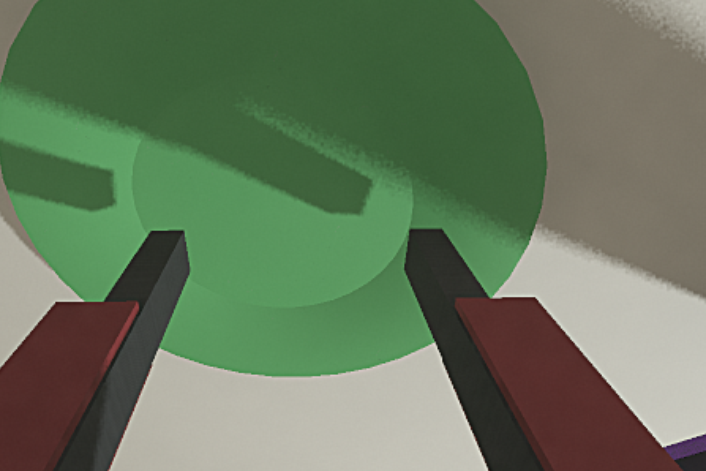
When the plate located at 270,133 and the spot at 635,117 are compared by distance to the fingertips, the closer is the plate located at 270,133.
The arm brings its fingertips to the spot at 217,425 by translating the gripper 6.3 cm to the left, 20.0 cm down and 5.7 cm forward.
